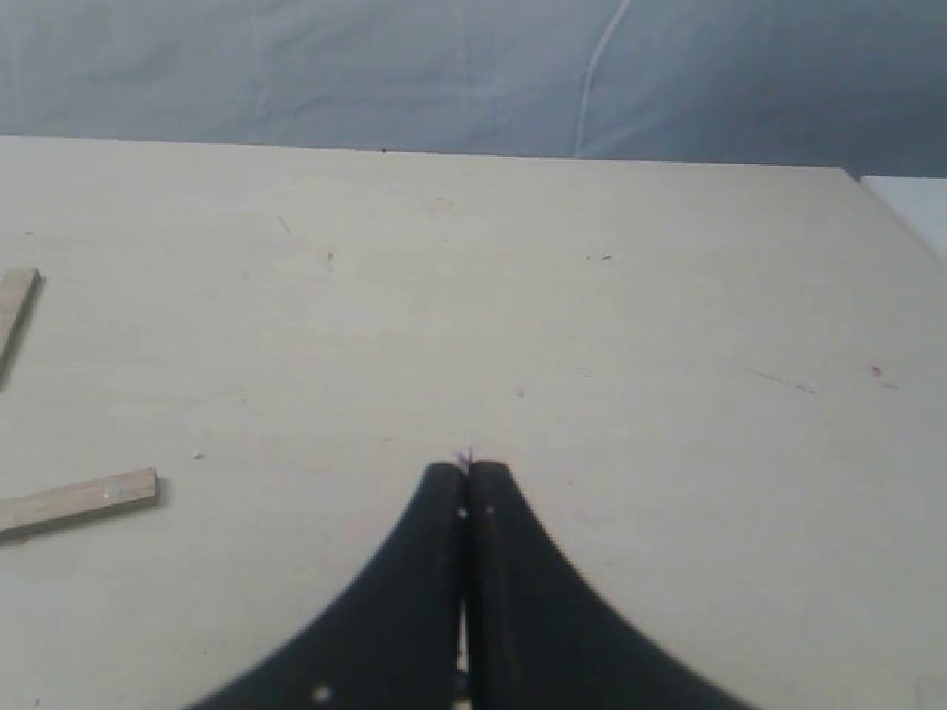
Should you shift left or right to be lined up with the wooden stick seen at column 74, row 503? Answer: left
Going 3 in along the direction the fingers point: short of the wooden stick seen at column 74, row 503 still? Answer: yes
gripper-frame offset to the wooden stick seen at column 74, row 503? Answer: 6.8 in left, 4.6 in down, 7.0 in forward
